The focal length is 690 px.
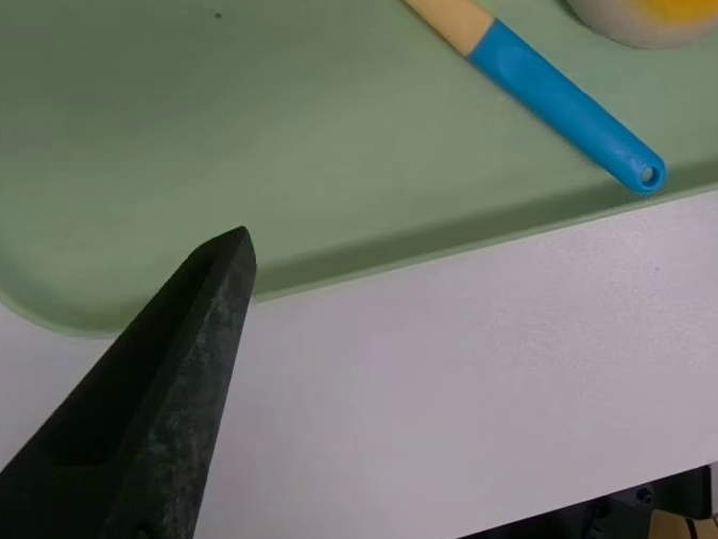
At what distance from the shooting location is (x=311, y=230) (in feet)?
0.772

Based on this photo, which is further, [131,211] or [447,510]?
[447,510]

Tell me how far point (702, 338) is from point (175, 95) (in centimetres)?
21.7

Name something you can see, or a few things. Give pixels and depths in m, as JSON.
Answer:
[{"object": "blue handle", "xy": [561, 113], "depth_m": 0.207}, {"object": "green tray", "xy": [46, 155], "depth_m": 0.222}]

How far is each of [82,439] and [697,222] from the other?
230mm

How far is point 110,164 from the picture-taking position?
224 millimetres

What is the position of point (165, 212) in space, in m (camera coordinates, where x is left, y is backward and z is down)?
(0.061, -0.230, -0.018)

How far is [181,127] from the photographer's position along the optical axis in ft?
0.723

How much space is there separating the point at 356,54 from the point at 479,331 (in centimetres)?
11.0

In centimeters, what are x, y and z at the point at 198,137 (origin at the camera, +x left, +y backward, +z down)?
(4.9, -22.2, -4.1)

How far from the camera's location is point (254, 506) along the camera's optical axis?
282 millimetres

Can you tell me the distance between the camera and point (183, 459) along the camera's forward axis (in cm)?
9.3

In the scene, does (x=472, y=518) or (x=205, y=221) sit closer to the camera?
(x=205, y=221)

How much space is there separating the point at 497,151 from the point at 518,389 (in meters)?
0.099

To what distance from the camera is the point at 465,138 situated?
0.225m

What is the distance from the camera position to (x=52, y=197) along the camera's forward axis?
0.227m

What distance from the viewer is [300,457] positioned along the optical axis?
0.899ft

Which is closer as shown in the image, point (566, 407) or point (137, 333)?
point (137, 333)
